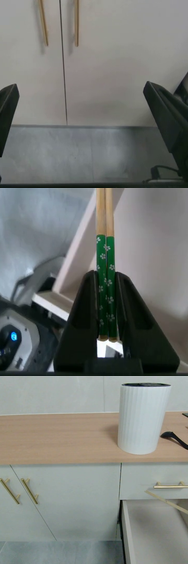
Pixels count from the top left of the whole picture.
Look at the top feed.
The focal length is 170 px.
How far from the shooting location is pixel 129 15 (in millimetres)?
429

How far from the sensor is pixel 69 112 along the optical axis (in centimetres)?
70.9

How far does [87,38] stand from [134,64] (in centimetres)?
17.3

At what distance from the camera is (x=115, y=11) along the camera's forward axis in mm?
417

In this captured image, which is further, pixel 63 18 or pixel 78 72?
pixel 78 72

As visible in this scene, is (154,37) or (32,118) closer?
(154,37)

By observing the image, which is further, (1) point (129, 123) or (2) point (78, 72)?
(1) point (129, 123)

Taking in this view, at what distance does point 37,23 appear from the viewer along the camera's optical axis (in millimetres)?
413

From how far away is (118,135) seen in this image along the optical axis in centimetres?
86.4

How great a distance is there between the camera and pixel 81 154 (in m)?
0.78

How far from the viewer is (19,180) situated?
680 millimetres

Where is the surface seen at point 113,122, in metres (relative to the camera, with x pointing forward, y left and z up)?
(0.776, -0.083, -0.128)

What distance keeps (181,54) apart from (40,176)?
69.3 cm

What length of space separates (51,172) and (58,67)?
1.541 feet

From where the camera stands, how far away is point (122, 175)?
0.75 meters

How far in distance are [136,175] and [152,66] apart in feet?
1.58

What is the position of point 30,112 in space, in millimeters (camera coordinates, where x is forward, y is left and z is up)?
(672, 262, -78)
